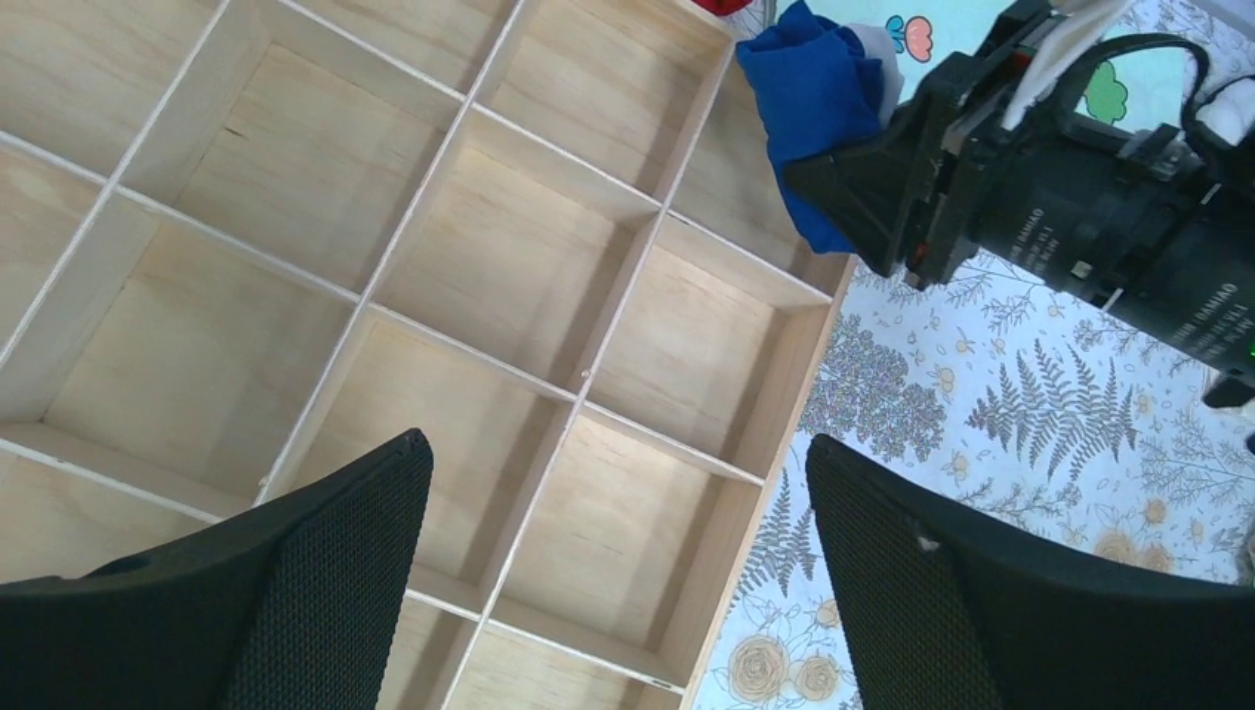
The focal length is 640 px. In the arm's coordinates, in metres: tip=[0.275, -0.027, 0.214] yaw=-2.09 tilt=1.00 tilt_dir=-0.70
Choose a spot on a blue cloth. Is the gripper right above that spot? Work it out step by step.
Blue cloth: pixel (817, 82)
Going straight down, the gripper lands at: (522, 431)
Gap right in the picture: about 0.111 m
Gap up in the picture: about 0.152 m
Picture right, in the arm's axes = (cos(yaw), sin(yaw)) = (cos(-2.09), sin(-2.09)) = (-0.496, -0.868)
Picture up, in the arm's axes = (-sin(yaw), cos(yaw)) = (0.868, -0.496)
Move = gap right * picture right + gap up * picture up = 0.111 * (-0.496, -0.868) + 0.152 * (0.868, -0.496) = (0.077, -0.172) m
New position = tip + move = (0.275, -0.027) + (0.077, -0.172) = (0.352, -0.199) m
Length of the move = sqrt(0.077^2 + (-0.172)^2) = 0.188 m
Lined up (within 0.02 m)? 0.188 >= 0.02, so no
